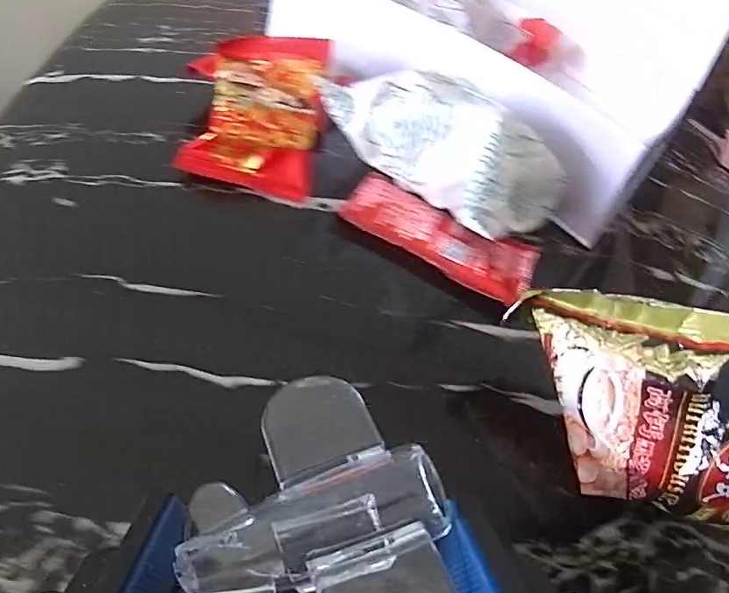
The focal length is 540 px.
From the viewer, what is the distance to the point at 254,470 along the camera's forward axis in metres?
0.134

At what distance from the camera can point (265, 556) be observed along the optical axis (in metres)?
0.104

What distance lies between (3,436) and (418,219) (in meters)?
0.164

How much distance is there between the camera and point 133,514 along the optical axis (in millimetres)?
117

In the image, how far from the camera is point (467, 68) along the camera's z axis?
0.773 feet

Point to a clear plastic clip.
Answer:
(320, 540)

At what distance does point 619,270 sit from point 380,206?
0.120 metres

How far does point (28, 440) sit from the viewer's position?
12.1cm

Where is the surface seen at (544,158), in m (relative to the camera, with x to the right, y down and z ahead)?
(0.073, -0.057, 0.205)

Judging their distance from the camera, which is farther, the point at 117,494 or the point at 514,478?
the point at 514,478

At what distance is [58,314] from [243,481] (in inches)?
3.19

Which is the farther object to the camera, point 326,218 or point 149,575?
point 326,218

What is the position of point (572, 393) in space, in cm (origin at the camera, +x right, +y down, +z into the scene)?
(6.1, 2.7, 14.8)

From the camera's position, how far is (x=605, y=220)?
23.5 centimetres

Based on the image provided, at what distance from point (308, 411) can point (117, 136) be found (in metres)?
0.165

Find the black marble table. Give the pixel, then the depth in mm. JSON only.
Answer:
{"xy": [68, 252], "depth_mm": 168}

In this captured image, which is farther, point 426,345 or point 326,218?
point 326,218

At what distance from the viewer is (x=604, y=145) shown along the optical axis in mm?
212

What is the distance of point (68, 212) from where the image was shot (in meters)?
0.181
